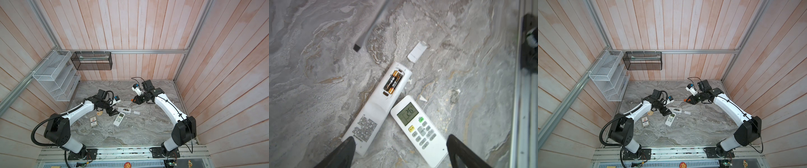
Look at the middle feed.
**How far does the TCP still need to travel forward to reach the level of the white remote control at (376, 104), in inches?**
4

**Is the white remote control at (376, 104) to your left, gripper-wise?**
Yes.

